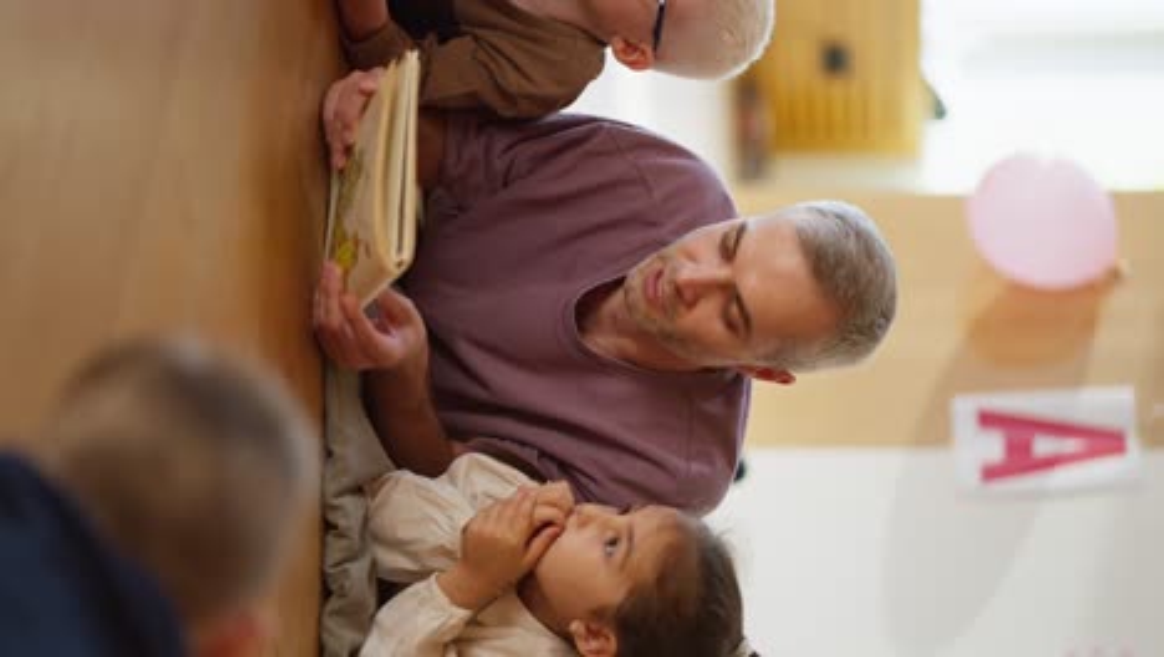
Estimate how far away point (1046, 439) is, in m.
4.40
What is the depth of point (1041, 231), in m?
4.38
